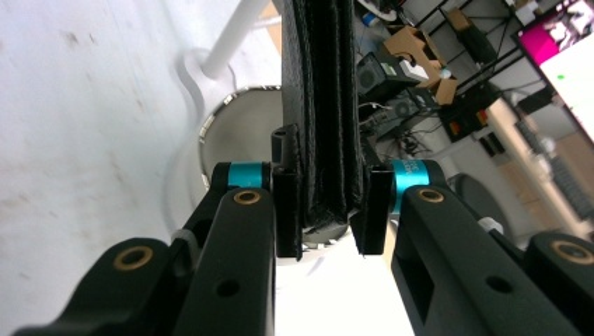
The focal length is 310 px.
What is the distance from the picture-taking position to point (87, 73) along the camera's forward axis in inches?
9.83

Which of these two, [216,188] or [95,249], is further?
[95,249]

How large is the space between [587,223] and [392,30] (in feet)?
7.320

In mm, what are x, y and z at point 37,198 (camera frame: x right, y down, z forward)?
(-165, 19, 192)

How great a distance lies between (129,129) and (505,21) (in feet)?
10.066

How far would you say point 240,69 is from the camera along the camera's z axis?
0.367 meters

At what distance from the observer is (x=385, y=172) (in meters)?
0.083

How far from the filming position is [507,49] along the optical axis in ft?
8.045

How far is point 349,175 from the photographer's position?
7.9 centimetres

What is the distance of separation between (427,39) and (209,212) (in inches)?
111.26

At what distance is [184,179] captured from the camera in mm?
244

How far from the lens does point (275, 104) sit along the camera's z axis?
246 millimetres

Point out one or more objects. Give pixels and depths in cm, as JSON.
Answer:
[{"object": "wallet", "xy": [322, 105], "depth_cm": 7.9}, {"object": "bowl", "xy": [238, 132], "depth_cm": 23.5}]

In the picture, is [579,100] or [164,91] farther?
[579,100]

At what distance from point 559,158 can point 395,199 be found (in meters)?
1.665

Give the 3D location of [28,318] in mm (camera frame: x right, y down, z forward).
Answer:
(-146, 82, 166)

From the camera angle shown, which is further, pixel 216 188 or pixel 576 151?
pixel 576 151

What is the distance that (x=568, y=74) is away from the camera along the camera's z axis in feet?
3.943
